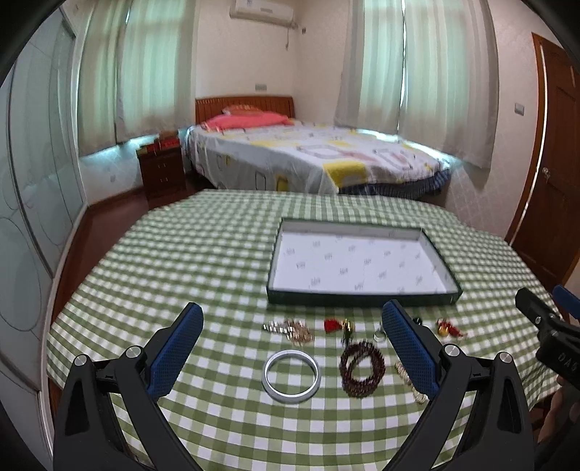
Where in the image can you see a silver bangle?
[291, 376]

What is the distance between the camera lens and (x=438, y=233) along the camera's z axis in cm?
52.3

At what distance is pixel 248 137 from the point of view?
4.347ft

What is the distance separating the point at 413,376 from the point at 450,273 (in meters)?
0.37

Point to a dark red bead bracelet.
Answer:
(361, 367)

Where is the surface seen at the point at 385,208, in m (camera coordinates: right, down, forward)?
(0.298, -0.110, 0.666)

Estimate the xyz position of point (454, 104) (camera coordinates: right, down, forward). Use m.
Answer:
(1.269, -1.085, 1.148)

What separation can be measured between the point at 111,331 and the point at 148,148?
2.07 m

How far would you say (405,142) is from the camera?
1684mm

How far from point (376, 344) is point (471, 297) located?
0.812ft

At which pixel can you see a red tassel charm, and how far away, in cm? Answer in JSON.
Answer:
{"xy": [335, 325], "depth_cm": 28.8}

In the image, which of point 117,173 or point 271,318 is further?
point 117,173

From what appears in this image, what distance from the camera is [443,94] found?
116.8cm

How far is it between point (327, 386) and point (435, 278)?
30.4 cm

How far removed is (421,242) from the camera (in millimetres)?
465

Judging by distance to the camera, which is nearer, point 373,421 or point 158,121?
point 373,421

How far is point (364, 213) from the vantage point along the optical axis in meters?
0.57

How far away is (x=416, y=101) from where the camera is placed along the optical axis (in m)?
1.40

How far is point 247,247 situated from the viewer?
17.41 inches

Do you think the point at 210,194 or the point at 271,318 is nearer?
the point at 271,318
